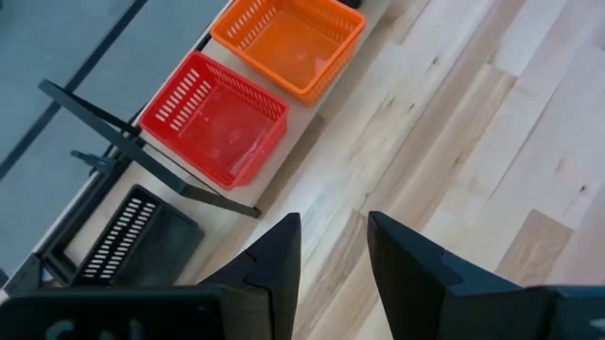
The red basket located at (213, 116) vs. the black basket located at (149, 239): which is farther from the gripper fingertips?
The black basket
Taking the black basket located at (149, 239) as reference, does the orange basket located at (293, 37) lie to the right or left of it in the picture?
Right
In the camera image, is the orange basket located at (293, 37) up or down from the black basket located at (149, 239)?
Up
